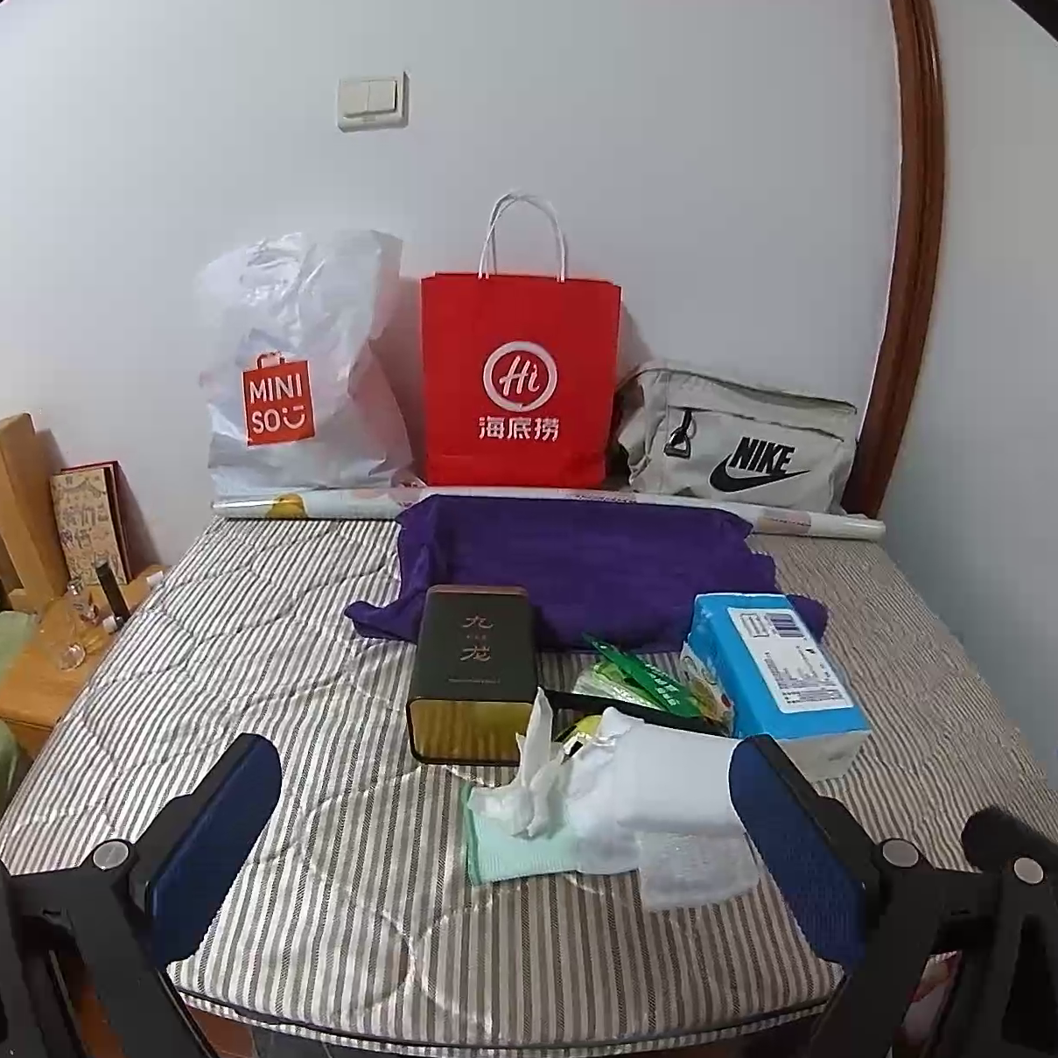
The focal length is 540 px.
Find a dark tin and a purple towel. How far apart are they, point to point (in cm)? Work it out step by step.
Dark tin: at (472, 669), depth ≈ 32.8 cm
Purple towel: at (586, 564), depth ≈ 54.7 cm
Offset across the image ≈ 12.6 cm
Depth offset = 54.7 - 32.8 = 21.9 cm
Straight-line distance = √(offset across the image² + depth offset²) = √(12.6² + 21.9²) = 25.3 cm
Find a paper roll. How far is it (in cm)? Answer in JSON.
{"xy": [306, 505], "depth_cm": 59.2}
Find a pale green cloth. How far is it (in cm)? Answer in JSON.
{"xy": [516, 844], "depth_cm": 26.6}
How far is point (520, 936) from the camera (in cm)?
24.5
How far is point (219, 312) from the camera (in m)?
0.505
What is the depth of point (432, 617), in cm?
37.3
